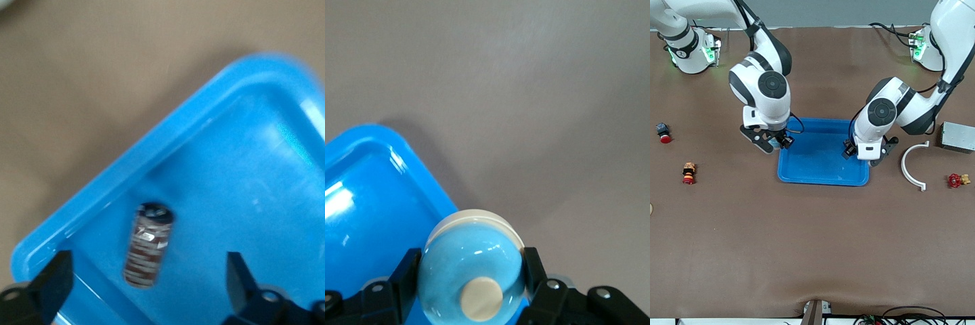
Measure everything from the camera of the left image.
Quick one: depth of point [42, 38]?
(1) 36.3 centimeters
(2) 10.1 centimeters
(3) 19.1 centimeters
3
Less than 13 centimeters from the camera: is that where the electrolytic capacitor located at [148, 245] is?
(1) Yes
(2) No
2
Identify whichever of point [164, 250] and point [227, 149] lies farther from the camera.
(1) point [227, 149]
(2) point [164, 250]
2
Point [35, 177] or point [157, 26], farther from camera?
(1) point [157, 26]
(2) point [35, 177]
2
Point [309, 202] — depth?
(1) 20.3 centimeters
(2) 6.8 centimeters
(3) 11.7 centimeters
1
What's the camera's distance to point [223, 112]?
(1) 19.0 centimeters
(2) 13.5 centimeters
1
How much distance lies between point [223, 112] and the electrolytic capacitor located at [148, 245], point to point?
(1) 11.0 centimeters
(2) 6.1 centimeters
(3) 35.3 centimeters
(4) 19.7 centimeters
1
